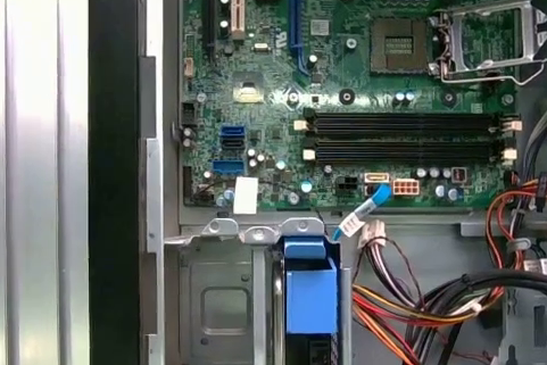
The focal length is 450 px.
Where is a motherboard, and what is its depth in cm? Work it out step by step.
Pixel: (326, 91)
Opposite edges: (181, 79), (515, 79)
Apparent span = 515 − 181 = 334 px
Real span ≈ 24.5 cm
Depth = focal length × real span ÷ apparent span = 450 × 24.5 ÷ 334 = 33.0 cm
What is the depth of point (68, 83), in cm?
34.1
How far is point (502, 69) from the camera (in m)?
0.318
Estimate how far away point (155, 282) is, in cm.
17.7
